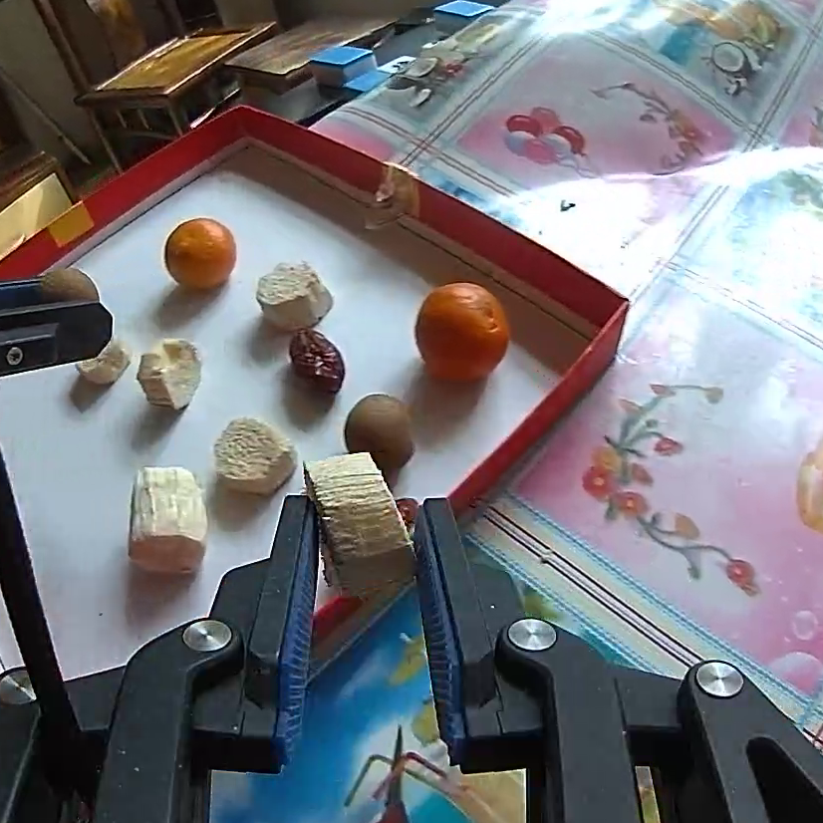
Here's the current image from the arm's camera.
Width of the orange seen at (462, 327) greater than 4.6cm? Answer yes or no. no
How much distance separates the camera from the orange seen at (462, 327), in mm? 207mm
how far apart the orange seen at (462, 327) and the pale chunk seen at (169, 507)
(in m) 0.113m
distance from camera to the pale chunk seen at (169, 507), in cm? 18.4cm
